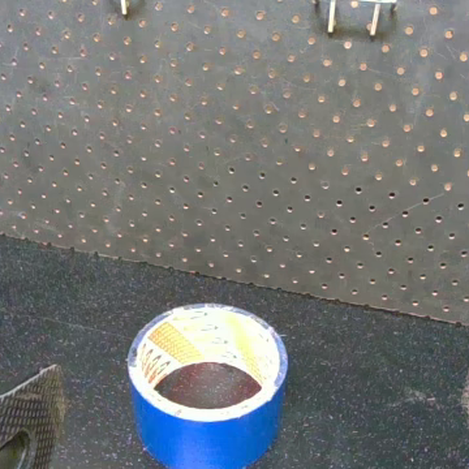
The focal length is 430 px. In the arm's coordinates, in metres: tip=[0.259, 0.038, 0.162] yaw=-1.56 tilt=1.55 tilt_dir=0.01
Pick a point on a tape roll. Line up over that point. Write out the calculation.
Tape roll: pixel (209, 386)
Going straight down, the gripper lands: below the picture
Gap right in the picture ~ -0.028 m
Gap up in the picture ~ 0.127 m
Picture right, in the arm's axes = (cos(yaw), sin(yaw)) = (cos(-1.56), sin(-1.56)) = (0.011, -1.000)
Picture up, in the arm's axes = (-sin(yaw), cos(yaw)) = (1.000, 0.011)
Move = gap right * picture right + gap up * picture up = -0.028 * (0.011, -1.000) + 0.127 * (1.000, 0.011) = (0.127, 0.029) m
Target = tip + move = (0.259, 0.038) + (0.127, 0.029) = (0.386, 0.067) m
Distance to move = sqrt(0.127**2 + 0.029**2) = 0.130 m
Lined up already (within 0.02 m)? 0.130 >= 0.02, so no
